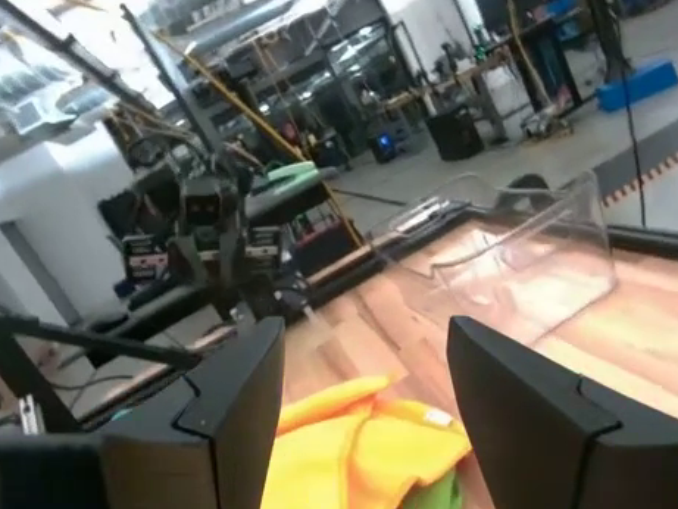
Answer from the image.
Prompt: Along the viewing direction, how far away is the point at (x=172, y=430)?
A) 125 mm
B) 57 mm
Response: B) 57 mm

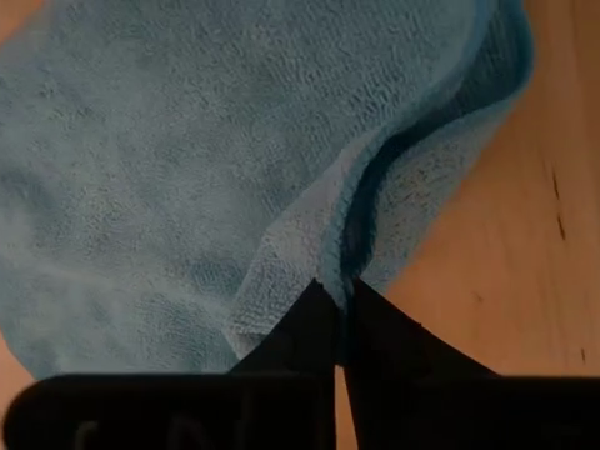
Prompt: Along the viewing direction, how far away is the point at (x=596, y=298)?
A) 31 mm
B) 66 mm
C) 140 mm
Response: C) 140 mm

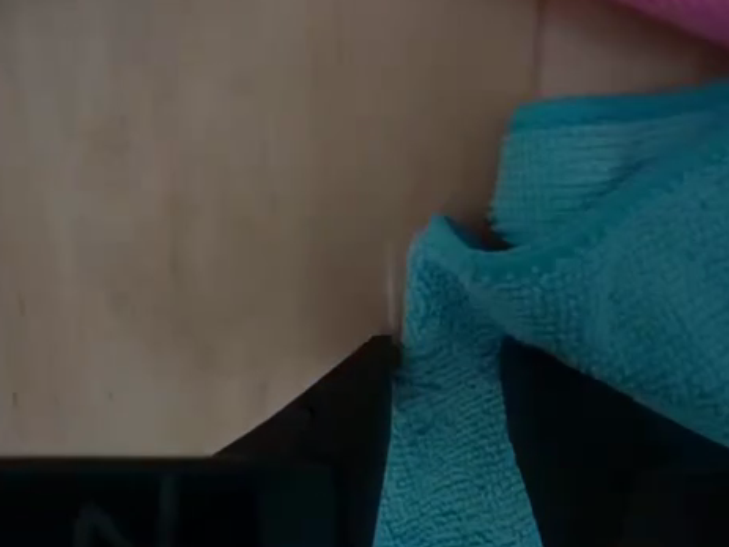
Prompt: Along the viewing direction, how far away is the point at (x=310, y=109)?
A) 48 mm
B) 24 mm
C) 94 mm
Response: C) 94 mm

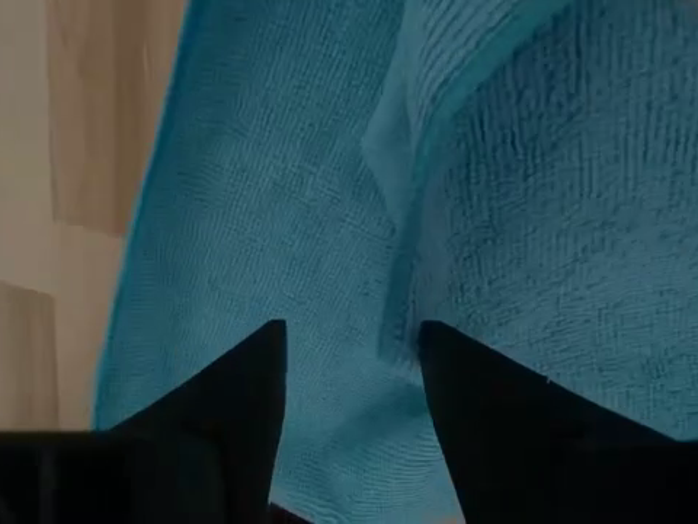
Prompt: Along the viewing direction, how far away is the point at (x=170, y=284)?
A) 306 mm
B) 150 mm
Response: B) 150 mm

